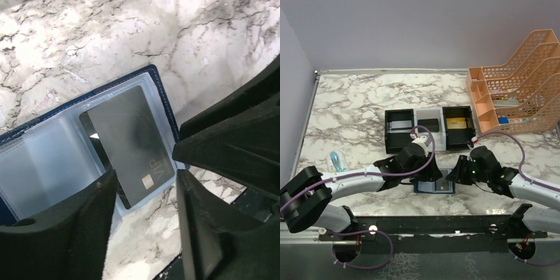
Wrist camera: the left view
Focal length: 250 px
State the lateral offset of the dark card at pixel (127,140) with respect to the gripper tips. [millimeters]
left by 17
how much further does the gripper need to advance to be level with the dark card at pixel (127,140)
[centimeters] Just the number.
4.5
